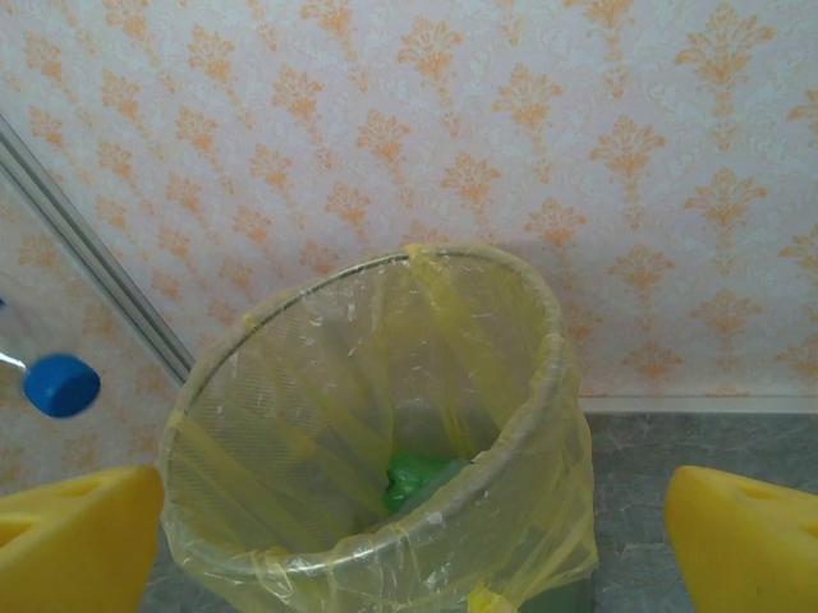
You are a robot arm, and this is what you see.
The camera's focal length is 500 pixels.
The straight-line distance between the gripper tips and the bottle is 260mm.
